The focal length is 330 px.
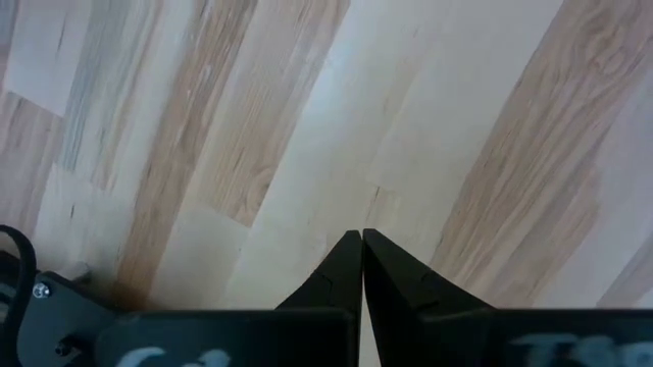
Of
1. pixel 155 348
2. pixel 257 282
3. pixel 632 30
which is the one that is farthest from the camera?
pixel 257 282

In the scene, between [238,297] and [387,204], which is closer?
[387,204]

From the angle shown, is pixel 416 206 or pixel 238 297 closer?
pixel 416 206

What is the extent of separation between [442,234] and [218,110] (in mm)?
137

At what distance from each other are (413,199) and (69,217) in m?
0.213

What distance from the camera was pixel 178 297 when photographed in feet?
0.676

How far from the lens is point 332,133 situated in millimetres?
172

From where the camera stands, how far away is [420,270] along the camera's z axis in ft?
0.243

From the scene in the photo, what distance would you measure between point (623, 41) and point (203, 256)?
0.237 metres

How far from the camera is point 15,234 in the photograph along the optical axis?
0.595 ft

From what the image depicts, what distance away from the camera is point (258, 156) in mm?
181

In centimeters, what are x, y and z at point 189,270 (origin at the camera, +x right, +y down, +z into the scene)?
(-8.6, 5.1, 20.1)

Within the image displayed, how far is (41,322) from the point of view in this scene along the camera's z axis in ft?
0.631

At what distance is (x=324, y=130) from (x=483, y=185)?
0.276ft

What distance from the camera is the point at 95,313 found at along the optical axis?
0.630ft

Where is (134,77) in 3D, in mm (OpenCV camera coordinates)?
(-110, -62, 185)

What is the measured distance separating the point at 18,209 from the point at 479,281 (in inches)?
11.31

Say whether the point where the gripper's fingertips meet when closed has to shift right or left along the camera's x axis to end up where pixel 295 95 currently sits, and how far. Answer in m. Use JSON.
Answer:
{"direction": "left", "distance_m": 0.028}

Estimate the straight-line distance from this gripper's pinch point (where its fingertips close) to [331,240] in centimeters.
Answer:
7.4

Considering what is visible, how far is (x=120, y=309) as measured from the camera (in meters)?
0.199

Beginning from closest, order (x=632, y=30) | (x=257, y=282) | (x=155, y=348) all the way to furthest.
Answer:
1. (x=155, y=348)
2. (x=632, y=30)
3. (x=257, y=282)

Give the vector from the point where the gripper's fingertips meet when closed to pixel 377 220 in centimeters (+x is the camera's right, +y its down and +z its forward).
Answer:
(1.5, -0.1, 6.7)

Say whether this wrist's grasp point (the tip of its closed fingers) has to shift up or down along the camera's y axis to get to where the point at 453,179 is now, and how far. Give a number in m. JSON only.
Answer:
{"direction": "up", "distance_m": 0.023}

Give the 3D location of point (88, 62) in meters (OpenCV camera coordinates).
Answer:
(-0.138, -0.072, 0.188)

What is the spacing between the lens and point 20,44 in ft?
0.632

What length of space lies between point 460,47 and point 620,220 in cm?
11.3

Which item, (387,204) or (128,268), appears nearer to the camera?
(387,204)
